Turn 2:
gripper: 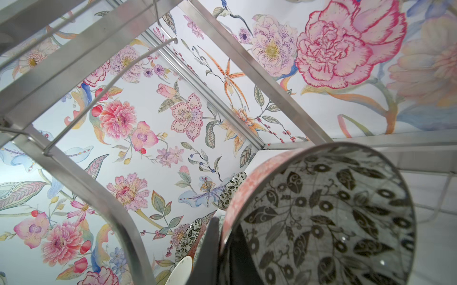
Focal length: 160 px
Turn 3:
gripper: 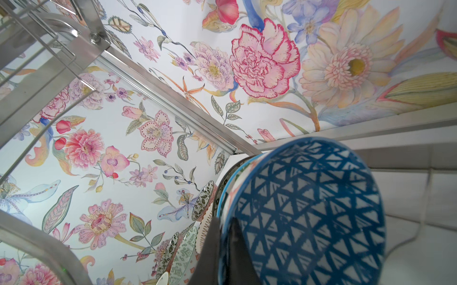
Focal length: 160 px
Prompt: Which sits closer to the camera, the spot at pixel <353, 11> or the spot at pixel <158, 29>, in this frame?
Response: the spot at pixel <353, 11>

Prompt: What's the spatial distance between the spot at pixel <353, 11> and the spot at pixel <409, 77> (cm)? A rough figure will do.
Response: about 10 cm

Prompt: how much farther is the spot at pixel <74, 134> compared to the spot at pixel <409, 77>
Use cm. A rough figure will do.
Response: about 39 cm

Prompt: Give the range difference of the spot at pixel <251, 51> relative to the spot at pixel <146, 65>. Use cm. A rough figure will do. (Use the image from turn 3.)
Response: about -25 cm

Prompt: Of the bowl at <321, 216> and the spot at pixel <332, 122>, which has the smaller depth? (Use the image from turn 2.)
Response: the bowl at <321, 216>

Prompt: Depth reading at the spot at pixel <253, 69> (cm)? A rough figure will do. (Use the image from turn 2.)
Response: about 19 cm

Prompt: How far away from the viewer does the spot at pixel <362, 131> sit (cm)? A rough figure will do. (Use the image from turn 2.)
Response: about 32 cm

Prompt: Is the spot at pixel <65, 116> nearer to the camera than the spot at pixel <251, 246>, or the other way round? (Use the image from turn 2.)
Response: the spot at pixel <251, 246>

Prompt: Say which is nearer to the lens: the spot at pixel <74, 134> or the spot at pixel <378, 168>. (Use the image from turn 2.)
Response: the spot at pixel <378, 168>

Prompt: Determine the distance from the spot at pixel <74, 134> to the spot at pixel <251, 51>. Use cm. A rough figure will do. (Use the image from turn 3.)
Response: about 67 cm

